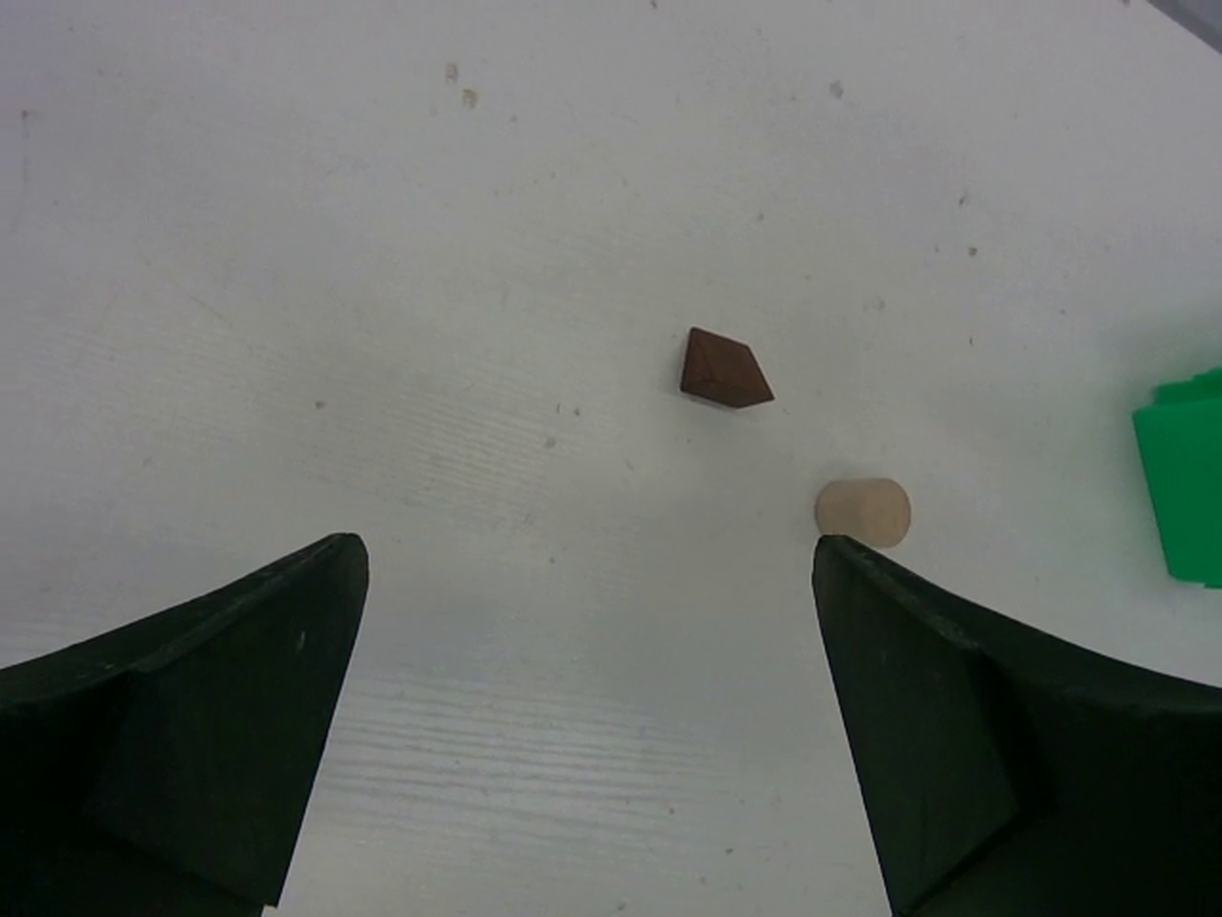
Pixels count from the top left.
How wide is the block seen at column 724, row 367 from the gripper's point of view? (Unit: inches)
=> I'd say 1.5 inches.
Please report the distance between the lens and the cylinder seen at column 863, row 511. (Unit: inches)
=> That's 12.1 inches.
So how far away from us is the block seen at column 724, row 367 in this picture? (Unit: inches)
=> Somewhere near 11.9 inches.
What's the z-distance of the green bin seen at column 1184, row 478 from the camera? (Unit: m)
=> About 0.403 meters from the camera.
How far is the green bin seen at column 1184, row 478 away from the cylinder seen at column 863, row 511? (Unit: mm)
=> Close to 229 millimeters.
